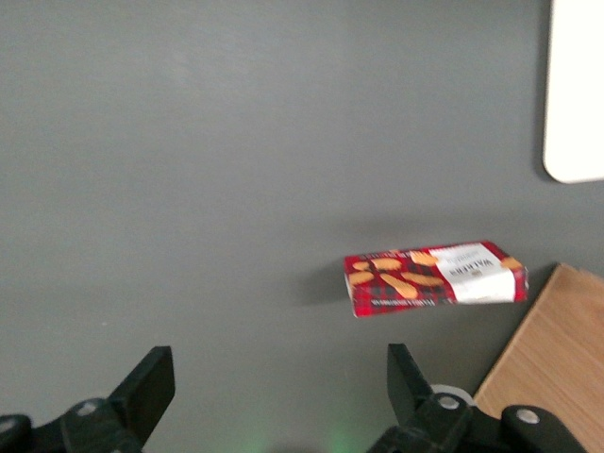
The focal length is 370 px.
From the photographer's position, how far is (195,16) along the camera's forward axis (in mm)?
450

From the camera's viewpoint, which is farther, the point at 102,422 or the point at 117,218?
the point at 117,218

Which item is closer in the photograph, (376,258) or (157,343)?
(376,258)

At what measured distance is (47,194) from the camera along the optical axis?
0.518 m

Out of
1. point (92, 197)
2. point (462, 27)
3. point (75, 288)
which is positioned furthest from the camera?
point (75, 288)

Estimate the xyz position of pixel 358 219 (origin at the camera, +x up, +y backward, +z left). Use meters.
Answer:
(0.017, -0.520, -0.076)

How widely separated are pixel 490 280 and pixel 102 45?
0.561 m

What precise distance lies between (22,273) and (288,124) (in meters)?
0.463

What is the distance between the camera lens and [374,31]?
0.451 metres

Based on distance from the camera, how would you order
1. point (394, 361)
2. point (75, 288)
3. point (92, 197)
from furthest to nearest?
1. point (75, 288)
2. point (92, 197)
3. point (394, 361)

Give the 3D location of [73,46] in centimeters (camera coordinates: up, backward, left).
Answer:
(23.5, -46.2, 29.4)

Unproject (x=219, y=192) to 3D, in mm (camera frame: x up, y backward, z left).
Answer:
(55, -512, 119)

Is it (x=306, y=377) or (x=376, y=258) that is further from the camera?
(x=306, y=377)

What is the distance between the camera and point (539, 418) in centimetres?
9.3

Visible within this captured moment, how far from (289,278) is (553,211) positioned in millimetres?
387

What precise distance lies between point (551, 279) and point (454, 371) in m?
0.203

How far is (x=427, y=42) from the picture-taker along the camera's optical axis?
454 millimetres

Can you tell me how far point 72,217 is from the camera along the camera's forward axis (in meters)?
0.527

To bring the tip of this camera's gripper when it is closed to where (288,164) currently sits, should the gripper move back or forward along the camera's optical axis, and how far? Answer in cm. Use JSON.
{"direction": "forward", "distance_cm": 33.6}

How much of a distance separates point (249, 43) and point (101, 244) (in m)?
0.354

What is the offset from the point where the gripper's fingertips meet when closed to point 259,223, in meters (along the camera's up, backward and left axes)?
(0.064, -0.360, 0.053)

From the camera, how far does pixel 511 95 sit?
0.470m

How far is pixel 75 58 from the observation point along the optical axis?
46.6cm

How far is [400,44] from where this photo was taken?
0.455 meters

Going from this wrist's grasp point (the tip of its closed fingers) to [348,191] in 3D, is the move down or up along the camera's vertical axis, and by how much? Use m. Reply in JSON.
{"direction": "up", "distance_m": 0.108}

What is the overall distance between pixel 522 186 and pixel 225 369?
0.526 m

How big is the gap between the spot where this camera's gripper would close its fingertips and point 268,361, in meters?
0.456
